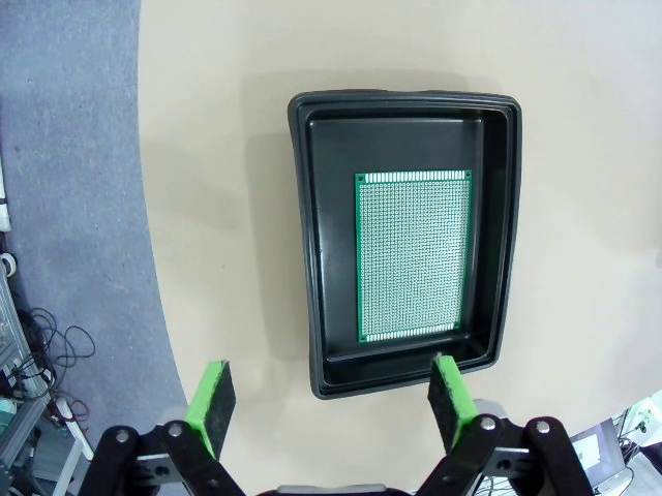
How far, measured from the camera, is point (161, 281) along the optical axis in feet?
0.741

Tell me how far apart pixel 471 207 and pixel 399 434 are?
0.686 ft

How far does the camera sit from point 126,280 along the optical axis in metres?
1.079

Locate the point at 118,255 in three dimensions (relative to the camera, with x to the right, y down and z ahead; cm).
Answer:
(-67.0, 0.8, 104.5)

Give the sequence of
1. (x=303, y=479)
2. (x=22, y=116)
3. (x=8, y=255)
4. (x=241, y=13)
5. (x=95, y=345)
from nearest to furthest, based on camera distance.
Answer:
(x=241, y=13)
(x=303, y=479)
(x=22, y=116)
(x=8, y=255)
(x=95, y=345)

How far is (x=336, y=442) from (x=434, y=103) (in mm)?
276

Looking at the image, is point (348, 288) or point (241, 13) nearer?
point (241, 13)

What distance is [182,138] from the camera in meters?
0.199

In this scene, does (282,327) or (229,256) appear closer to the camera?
(229,256)

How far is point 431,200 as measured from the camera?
0.764 ft

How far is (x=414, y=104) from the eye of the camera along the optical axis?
0.607 feet

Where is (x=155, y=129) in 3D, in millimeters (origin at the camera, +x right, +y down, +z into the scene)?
(-103, -73, 194)

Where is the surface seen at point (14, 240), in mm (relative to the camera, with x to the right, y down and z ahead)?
(-1092, -45, 953)

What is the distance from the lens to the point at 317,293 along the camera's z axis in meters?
0.212

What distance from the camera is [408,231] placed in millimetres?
238

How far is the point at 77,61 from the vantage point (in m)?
0.814

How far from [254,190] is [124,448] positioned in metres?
0.165

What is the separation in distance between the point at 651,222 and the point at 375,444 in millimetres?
355

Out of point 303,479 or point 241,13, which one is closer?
point 241,13

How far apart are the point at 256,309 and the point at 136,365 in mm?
1215

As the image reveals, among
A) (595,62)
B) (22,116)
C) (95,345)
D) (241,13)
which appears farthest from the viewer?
(95,345)

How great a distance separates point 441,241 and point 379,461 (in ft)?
0.724

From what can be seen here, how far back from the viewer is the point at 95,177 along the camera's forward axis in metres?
0.948
